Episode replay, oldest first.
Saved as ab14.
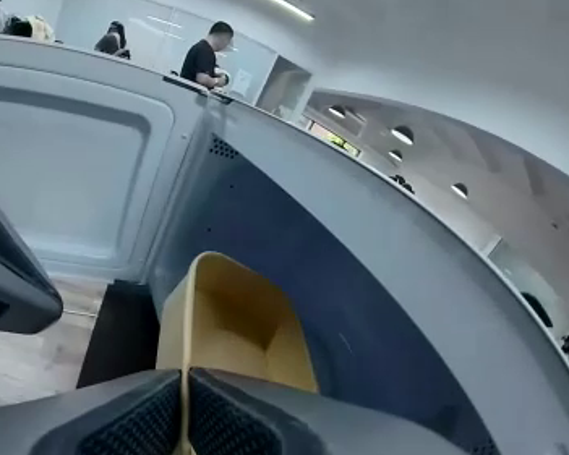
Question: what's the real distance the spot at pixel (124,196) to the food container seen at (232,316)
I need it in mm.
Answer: Roughly 159 millimetres in a straight line.

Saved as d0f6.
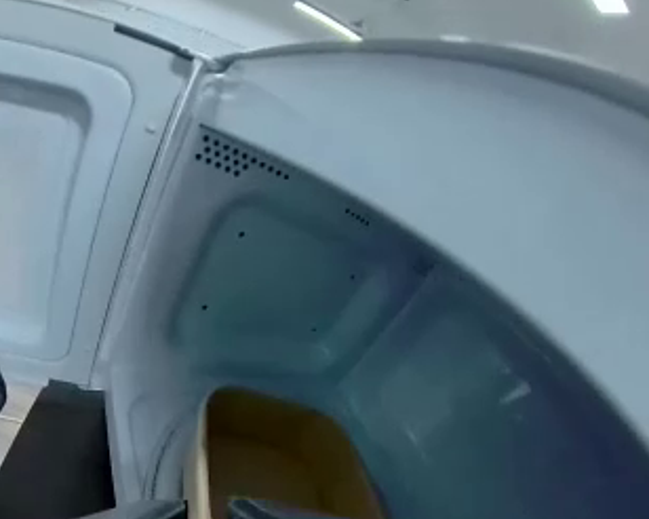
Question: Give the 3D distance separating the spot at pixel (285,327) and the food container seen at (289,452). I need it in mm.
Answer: 116 millimetres

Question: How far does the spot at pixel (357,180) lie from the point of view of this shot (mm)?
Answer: Looks like 70 millimetres.

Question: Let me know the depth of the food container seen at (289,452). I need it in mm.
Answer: Its depth is about 198 millimetres.

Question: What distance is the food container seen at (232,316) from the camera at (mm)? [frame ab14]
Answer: Roughly 190 millimetres from the viewpoint.

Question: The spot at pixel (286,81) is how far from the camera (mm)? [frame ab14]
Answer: Approximately 5216 millimetres.

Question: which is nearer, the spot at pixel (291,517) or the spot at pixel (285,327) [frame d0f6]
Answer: The spot at pixel (291,517) is closest.

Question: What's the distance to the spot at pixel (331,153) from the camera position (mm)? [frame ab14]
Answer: The spot at pixel (331,153) sits about 124 millimetres away.

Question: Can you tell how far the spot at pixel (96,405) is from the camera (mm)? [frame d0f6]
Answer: I'd estimate 186 millimetres.

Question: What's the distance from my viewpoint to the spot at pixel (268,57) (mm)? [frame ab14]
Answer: Its depth is about 4673 millimetres.

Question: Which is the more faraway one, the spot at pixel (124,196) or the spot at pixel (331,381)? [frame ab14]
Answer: Farther: the spot at pixel (331,381)

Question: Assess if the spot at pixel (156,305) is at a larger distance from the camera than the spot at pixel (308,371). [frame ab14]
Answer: yes

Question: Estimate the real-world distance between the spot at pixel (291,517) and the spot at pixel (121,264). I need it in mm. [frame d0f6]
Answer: I'd say 164 millimetres.

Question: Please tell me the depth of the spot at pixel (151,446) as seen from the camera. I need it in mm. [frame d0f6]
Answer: 149 millimetres.

